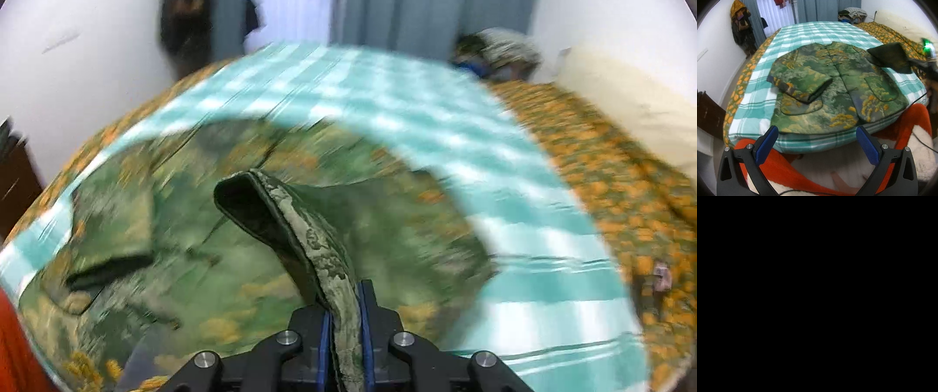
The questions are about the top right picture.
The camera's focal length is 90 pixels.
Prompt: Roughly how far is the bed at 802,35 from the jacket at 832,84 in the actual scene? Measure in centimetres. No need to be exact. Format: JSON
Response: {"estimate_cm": 81}

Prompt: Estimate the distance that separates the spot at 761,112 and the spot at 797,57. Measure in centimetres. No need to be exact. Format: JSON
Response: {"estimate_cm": 35}

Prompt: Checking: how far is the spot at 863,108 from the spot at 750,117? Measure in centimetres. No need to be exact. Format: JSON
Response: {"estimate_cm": 41}

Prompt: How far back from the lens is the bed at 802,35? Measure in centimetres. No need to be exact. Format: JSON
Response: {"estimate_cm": 81}

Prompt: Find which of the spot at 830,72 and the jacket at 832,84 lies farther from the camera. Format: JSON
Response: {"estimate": "spot at 830,72"}

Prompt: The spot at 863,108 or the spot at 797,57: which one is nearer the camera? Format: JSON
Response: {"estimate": "spot at 863,108"}

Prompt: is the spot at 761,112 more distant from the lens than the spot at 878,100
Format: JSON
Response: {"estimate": true}

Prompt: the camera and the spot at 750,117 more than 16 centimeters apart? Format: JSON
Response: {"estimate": true}

